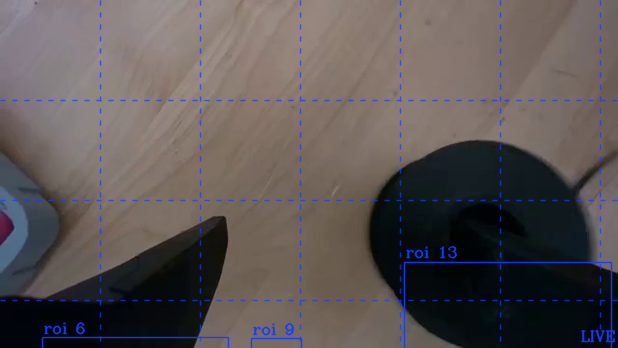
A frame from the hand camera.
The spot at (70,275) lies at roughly fourteen centimetres from the camera.
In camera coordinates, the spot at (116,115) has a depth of fifteen centimetres.
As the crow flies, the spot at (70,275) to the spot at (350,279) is thirteen centimetres.
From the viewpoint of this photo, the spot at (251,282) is fourteen centimetres away.
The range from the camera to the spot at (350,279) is thirteen centimetres.
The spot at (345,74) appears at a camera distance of fourteen centimetres.
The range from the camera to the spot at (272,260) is fourteen centimetres.
